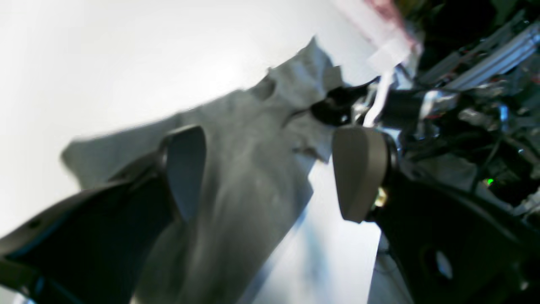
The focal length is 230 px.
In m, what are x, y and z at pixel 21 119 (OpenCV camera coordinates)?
(-0.200, -0.028, 0.177)

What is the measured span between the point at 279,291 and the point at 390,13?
1274 millimetres

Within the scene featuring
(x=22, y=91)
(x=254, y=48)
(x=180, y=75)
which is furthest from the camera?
(x=254, y=48)

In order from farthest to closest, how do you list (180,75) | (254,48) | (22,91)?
(254,48)
(180,75)
(22,91)

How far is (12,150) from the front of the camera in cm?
16.5

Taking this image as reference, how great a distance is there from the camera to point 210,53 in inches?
12.99

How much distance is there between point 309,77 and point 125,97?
29.8cm

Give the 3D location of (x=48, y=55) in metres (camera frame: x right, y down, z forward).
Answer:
(-0.213, -0.094, 0.211)

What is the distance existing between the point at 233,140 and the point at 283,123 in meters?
0.093

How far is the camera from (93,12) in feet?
0.858

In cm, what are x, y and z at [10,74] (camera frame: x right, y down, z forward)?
(-22.2, -6.8, 18.7)

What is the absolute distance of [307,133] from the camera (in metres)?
0.352

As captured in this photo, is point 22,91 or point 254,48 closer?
point 22,91

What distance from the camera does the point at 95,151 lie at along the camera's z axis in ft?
0.637

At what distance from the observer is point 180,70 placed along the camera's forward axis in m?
0.286

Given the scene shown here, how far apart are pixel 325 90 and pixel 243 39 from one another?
0.563 ft

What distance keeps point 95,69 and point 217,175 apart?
0.162 meters

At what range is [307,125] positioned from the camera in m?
0.361

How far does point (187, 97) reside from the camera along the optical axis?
0.888 feet

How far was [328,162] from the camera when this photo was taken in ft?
1.144

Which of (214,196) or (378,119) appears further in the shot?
(378,119)

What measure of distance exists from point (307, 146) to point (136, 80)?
229mm
